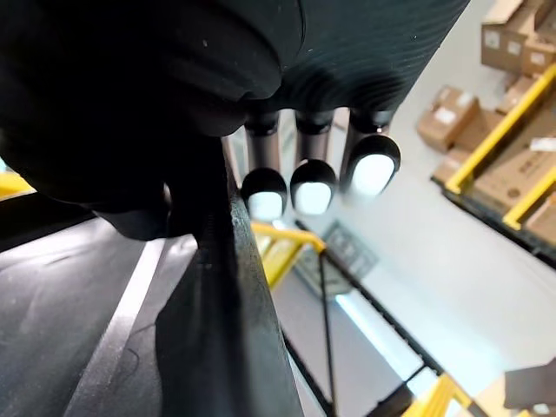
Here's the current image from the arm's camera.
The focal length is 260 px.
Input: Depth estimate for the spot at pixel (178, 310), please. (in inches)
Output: roughly 2.4 inches
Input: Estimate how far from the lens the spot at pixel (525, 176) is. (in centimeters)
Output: roughly 121.2 centimeters
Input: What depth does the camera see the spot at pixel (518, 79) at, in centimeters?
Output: roughly 125.3 centimeters
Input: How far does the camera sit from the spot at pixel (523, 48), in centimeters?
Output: roughly 113.0 centimeters
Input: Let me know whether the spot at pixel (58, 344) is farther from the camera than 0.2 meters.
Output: nope
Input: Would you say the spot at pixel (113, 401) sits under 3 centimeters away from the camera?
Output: nope
